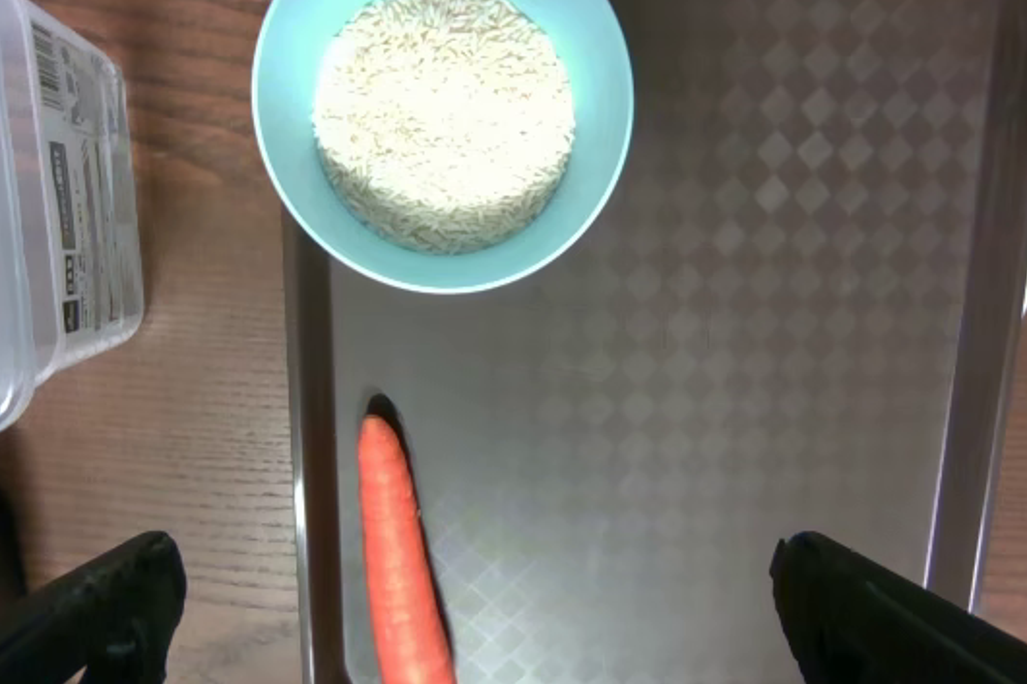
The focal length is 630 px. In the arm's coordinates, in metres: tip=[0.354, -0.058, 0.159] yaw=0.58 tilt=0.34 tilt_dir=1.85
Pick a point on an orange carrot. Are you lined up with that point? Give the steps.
Orange carrot: pixel (411, 644)
Where the gripper would land: (439, 371)
Gap right in the picture ≈ -0.011 m
Gap up in the picture ≈ -0.106 m
Picture right, in the arm's axes = (cos(yaw), sin(yaw)) = (cos(0.58), sin(0.58)) = (0.836, 0.548)
Picture up, in the arm's axes = (-sin(yaw), cos(yaw)) = (-0.548, 0.836)
Move = gap right · picture right + gap up · picture up = -0.011 · (0.836, 0.548) + (-0.106) · (-0.548, 0.836) = (0.049, -0.095) m
Target = tip + move = (0.354, -0.058) + (0.049, -0.095) = (0.403, -0.153) m
Length of the move = √(0.049² + (-0.095)²) = 0.107 m
Lined up (within 0.02 m)? 0.107 ≥ 0.02, so no
